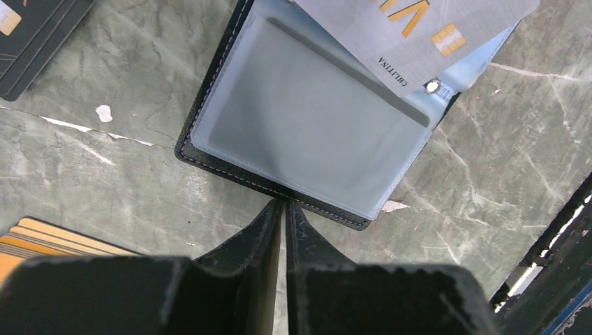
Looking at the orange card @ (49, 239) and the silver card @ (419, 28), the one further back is the orange card.
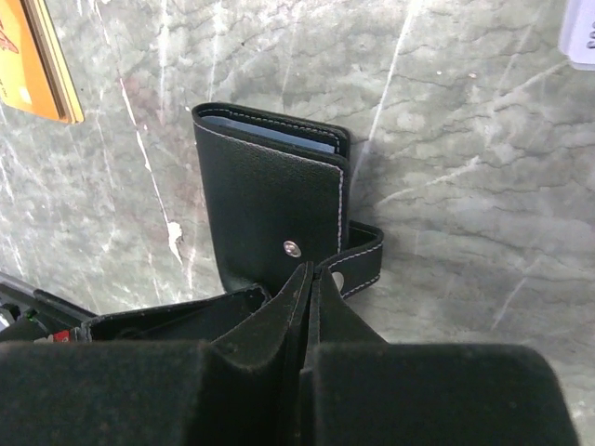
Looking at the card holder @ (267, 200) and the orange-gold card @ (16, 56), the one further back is the orange-gold card.
